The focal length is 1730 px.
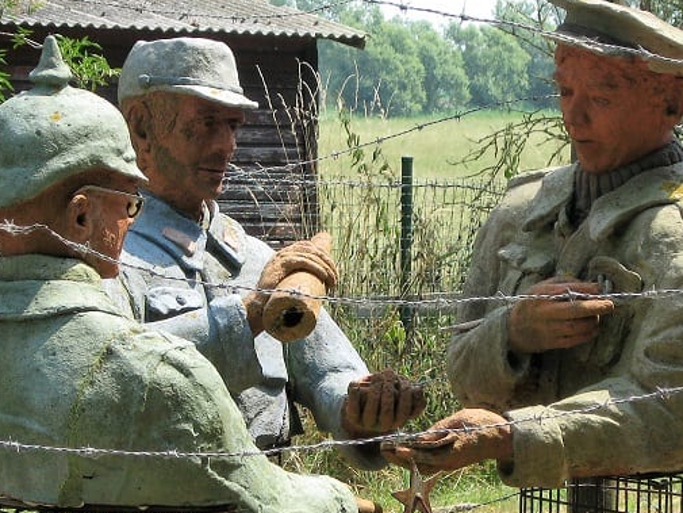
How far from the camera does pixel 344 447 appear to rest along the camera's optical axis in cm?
372

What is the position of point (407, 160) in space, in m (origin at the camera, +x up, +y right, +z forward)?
(0.54, 0.37, 9.66)

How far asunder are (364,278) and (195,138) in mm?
5183

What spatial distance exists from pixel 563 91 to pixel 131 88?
3.26 feet

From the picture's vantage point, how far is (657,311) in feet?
11.9

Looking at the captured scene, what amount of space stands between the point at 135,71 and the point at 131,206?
702mm

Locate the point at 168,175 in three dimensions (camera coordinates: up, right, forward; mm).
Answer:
(186, -398, 4005)

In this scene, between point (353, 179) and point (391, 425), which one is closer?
point (391, 425)

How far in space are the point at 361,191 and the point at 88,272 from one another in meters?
5.91

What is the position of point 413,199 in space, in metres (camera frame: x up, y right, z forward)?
(0.31, 0.39, 9.46)

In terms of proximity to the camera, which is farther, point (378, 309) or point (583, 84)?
point (378, 309)

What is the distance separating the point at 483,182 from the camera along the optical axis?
9926mm

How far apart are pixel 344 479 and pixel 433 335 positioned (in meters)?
1.12

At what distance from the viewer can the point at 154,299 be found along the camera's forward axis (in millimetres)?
3829

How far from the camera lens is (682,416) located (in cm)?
361

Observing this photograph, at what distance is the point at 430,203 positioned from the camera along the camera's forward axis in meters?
9.51

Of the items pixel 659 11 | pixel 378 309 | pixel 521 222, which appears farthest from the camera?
pixel 659 11

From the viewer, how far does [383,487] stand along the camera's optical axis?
817 cm

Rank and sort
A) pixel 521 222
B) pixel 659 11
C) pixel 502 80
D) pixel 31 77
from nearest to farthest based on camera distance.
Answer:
pixel 31 77
pixel 521 222
pixel 659 11
pixel 502 80

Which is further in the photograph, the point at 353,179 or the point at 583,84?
the point at 353,179

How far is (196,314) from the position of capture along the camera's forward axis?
12.3 ft

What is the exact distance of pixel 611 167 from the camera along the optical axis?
388 cm

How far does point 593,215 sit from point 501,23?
24.1 inches
